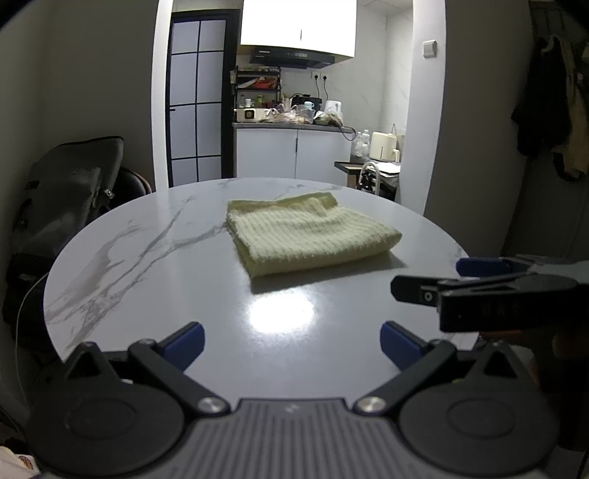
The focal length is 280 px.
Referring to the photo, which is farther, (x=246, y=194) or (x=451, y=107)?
(x=451, y=107)

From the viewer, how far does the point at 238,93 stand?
2.07 meters

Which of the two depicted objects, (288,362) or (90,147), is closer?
(288,362)

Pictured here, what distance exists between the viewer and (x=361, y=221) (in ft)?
1.08

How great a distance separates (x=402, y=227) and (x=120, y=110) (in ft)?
2.96

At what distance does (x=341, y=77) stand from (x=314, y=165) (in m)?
1.08

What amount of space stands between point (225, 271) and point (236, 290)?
34mm

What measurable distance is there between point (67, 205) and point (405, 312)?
2.625 feet

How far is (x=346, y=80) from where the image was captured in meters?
2.26

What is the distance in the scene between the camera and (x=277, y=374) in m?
0.16

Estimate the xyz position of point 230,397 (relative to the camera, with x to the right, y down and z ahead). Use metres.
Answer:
(-0.035, 0.079, 0.141)

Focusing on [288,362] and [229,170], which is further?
[229,170]

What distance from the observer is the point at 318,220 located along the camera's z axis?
0.34 meters

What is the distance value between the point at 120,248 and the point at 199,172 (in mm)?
2437

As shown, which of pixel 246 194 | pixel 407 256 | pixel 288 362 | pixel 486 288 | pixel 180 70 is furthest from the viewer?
pixel 180 70

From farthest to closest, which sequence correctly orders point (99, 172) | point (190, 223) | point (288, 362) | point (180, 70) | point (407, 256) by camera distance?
point (180, 70)
point (99, 172)
point (190, 223)
point (407, 256)
point (288, 362)

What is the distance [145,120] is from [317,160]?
163.4 centimetres

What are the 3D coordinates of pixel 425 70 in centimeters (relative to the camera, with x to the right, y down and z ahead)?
(63.7, -90.8, 94.6)

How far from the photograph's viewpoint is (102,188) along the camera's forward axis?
615 millimetres

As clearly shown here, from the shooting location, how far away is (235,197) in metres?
0.47

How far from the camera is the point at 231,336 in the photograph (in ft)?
0.61

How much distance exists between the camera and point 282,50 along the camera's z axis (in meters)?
1.73

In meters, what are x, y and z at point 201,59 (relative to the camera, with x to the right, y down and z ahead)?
(-0.829, -1.850, 1.896)
